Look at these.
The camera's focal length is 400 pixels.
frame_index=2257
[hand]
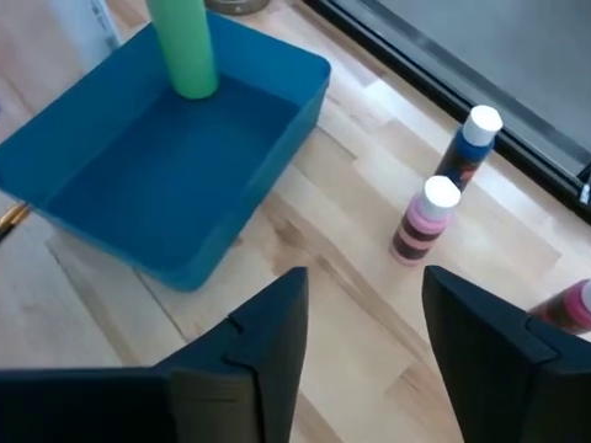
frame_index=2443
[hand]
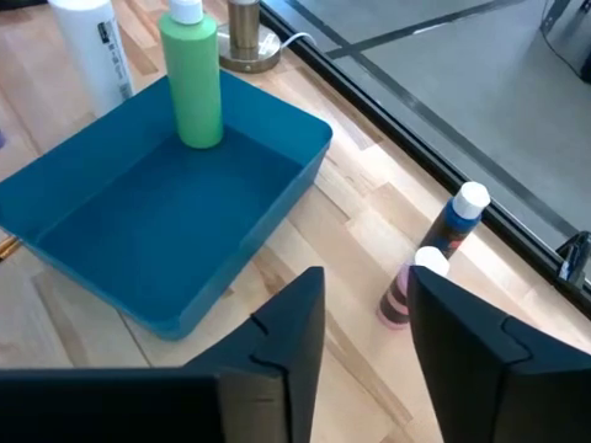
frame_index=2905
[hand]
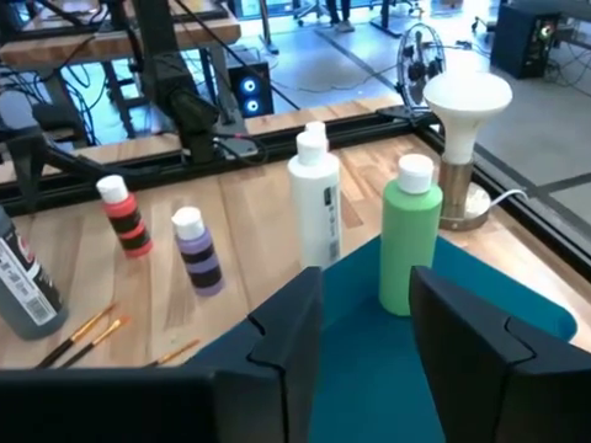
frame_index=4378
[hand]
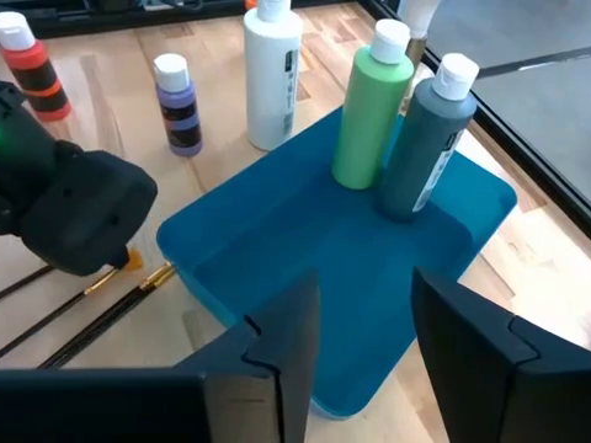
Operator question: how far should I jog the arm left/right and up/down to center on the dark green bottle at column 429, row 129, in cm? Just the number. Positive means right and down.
(6.0, -1.1)
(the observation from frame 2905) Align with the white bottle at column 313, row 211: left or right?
left
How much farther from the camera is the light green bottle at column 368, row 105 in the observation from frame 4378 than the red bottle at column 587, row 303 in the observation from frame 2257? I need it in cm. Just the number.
5.9
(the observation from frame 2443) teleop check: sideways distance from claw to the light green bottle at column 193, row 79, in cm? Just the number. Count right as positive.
-14.7
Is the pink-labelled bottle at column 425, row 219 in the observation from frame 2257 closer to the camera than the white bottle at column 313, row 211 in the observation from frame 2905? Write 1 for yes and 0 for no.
1
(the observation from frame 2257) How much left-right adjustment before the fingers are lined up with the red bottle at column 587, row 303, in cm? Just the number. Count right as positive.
16.2
